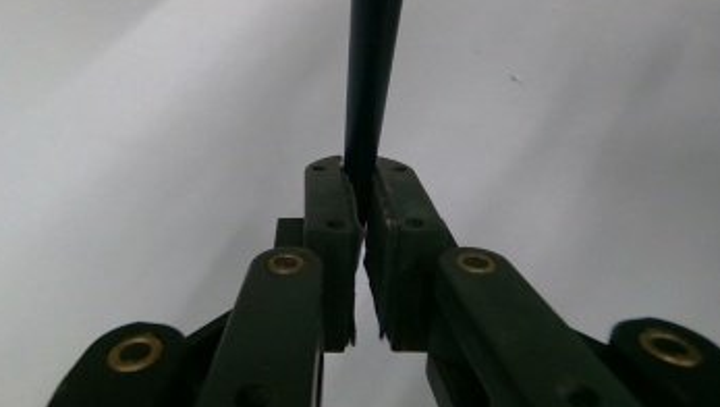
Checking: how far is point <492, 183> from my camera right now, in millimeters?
167 mm
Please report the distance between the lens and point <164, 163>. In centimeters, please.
16 cm
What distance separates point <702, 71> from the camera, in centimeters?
20 cm
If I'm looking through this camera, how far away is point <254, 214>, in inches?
6 in
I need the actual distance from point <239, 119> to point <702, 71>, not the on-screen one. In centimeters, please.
19 cm
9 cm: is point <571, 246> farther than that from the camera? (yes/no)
Yes
